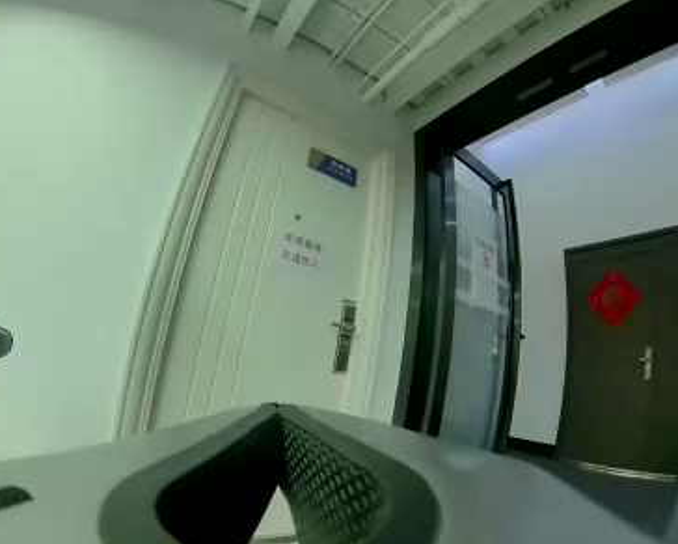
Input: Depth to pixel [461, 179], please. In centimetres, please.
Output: Around 159.1 centimetres.
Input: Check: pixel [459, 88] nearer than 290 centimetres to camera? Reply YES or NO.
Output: YES.
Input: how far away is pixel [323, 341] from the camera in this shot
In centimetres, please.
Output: Around 112.6 centimetres.
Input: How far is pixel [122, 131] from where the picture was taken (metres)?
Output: Around 0.753 metres.
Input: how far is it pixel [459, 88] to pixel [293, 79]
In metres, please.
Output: Around 0.918 metres.
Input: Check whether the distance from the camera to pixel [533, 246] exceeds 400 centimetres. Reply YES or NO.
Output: NO.
